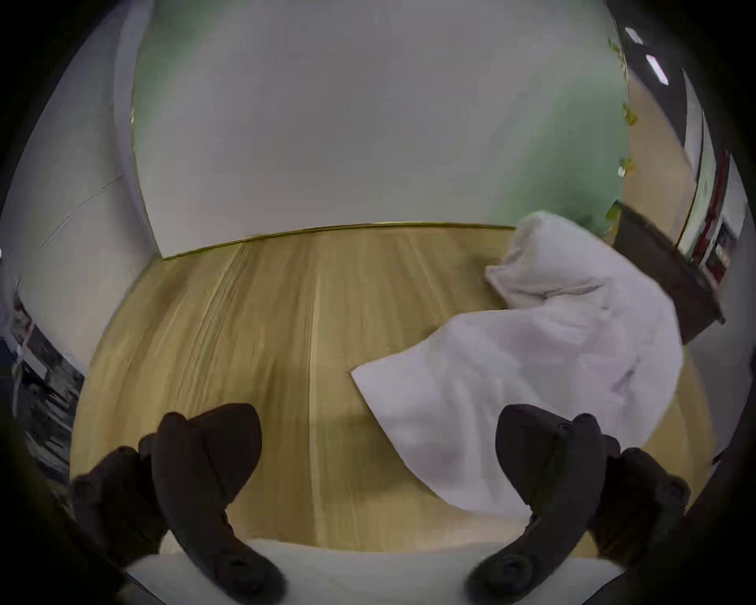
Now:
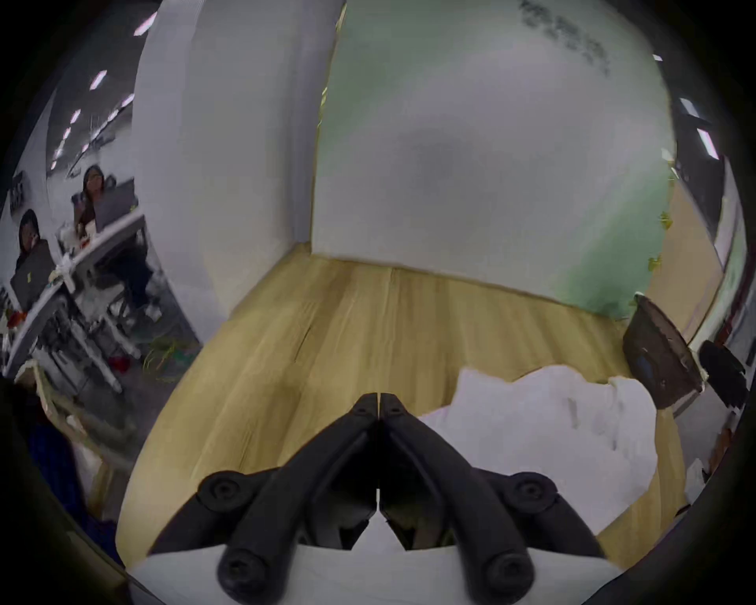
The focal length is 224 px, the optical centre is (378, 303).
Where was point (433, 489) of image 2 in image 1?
on the gripper
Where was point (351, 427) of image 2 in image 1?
on the gripper
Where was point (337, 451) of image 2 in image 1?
on the gripper
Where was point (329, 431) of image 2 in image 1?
on the gripper
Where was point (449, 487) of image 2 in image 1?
on the gripper
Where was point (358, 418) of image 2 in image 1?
on the gripper
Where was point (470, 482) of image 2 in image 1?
on the gripper
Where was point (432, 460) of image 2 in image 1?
on the gripper
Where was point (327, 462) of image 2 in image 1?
on the gripper
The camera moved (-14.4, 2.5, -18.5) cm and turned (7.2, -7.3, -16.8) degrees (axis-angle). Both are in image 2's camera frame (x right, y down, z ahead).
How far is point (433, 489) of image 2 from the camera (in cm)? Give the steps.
Same point in image 1: it moves with the camera, so can't triangulate
Estimated depth: about 4.8 cm
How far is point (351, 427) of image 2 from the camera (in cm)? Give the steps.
Same point in image 1: it moves with the camera, so can't triangulate
Estimated depth: about 7.7 cm
